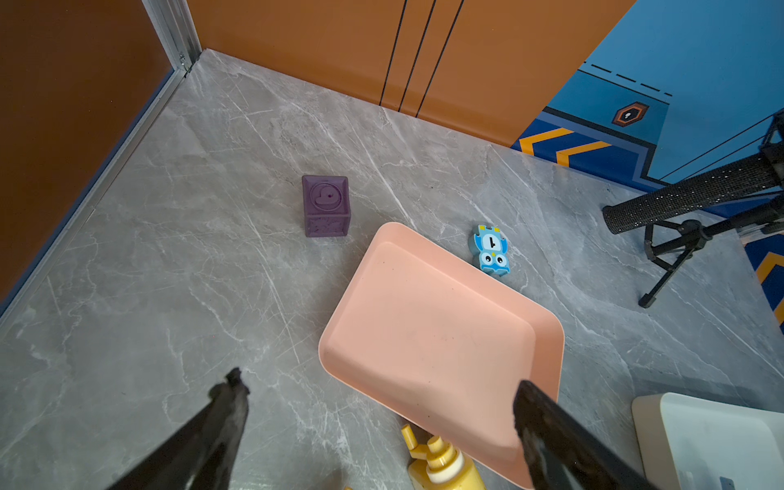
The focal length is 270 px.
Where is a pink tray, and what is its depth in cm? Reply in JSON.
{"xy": [434, 339], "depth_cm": 34.5}
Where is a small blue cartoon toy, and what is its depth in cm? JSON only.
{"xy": [488, 246], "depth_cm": 39.9}
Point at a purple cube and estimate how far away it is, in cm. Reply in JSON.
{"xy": [325, 189], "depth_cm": 33.3}
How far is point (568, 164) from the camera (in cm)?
56.7
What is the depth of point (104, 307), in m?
0.28
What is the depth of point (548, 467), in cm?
8.2
